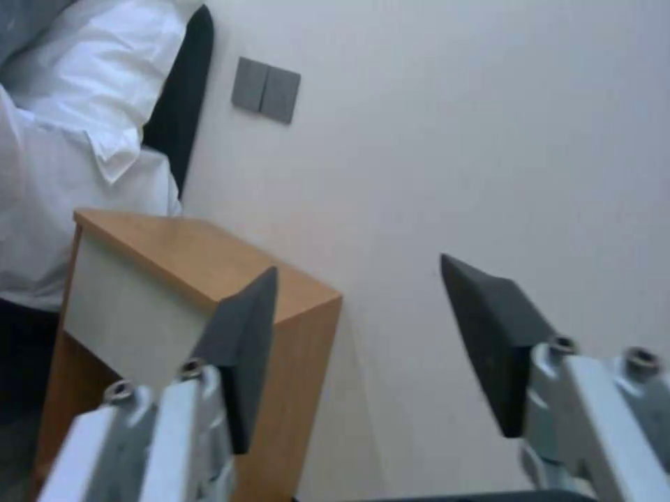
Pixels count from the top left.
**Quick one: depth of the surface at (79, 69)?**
67.3 cm.

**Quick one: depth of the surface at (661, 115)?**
56.7 cm.

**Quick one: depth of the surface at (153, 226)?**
64.7 cm.

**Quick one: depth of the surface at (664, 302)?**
56.9 cm.

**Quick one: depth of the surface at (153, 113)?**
82.8 cm.

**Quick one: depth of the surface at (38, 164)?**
57.2 cm.

